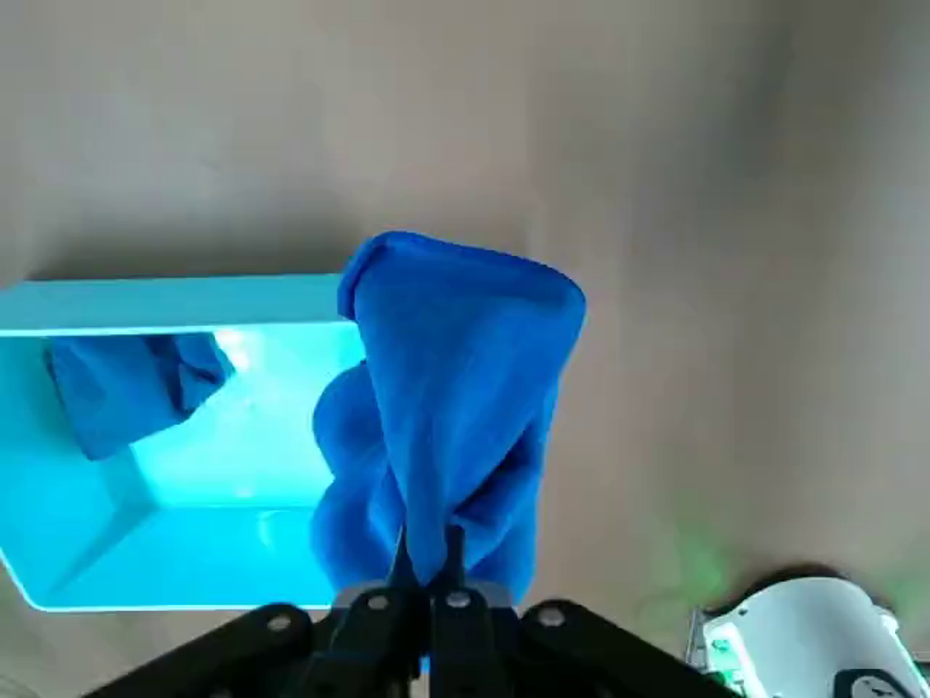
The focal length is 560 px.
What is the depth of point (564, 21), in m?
0.33
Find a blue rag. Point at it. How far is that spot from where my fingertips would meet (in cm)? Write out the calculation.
Where the fingertips would meet: at (436, 548), depth ~ 15.6 cm
Blue rag: at (430, 432), depth ~ 14.8 cm
Forward = object depth - fingertip depth = 14.8 - 15.6 = -0.8 cm
Right of the fingertips ~ -0.1 cm
Down from the fingertips ~ -3.3 cm
Straight-line distance = sqrt(forward**2 + right**2 + down**2) = sqrt((-0.8)**2 + (-0.1)**2 + (-3.3)**2) = 3.4 cm
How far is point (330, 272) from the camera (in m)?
0.40
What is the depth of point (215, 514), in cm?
49.8
